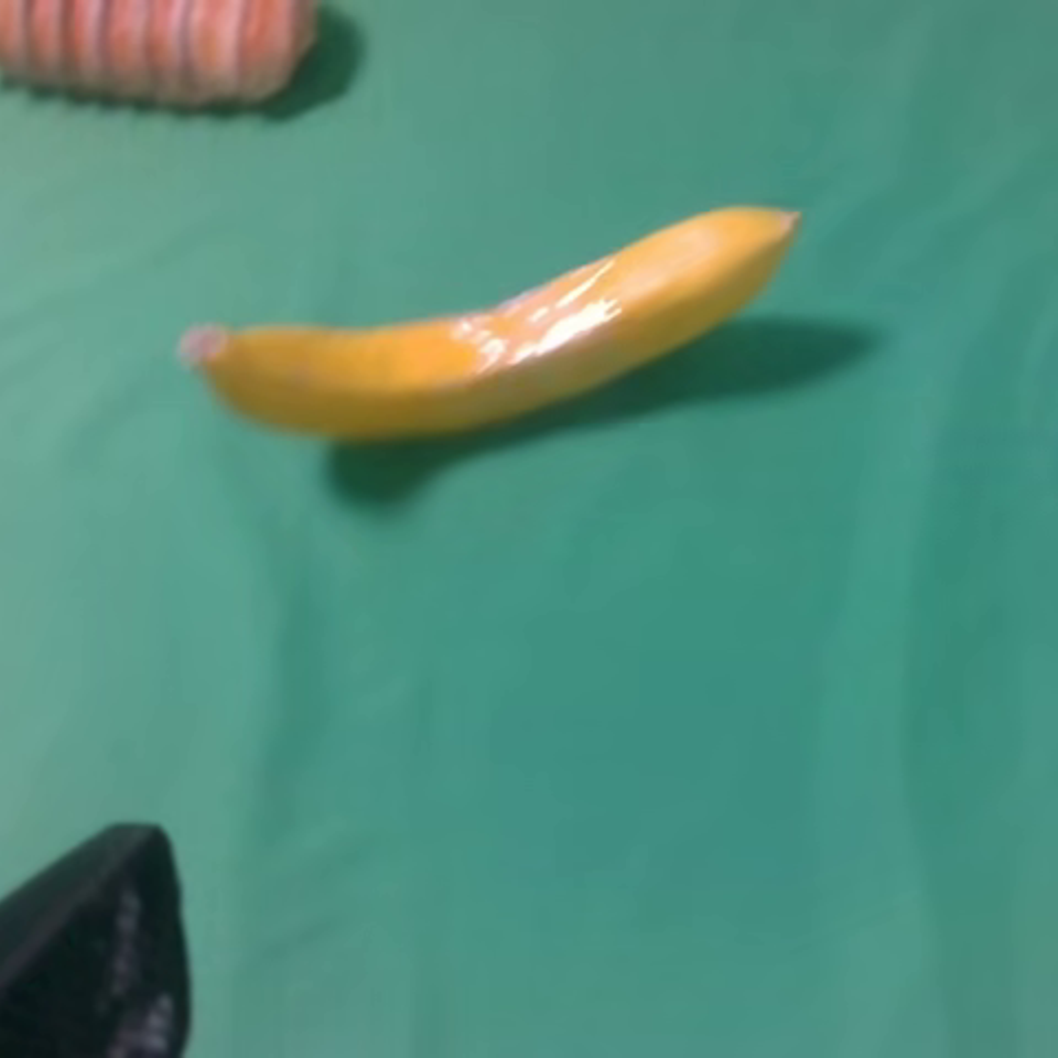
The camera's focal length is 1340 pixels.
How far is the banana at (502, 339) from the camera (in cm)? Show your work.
True size ≈ 17.1 cm
Edges: (224, 403), (768, 280)
Size in the image = √((768 − 224)² + (403 − 280)²) = 558 px
Depth = focal length × true size / size in the image = 1340 × 17.1 / 558 = 41.1 cm
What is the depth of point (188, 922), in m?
0.375
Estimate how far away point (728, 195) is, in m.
0.485
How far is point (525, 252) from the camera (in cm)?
47.9
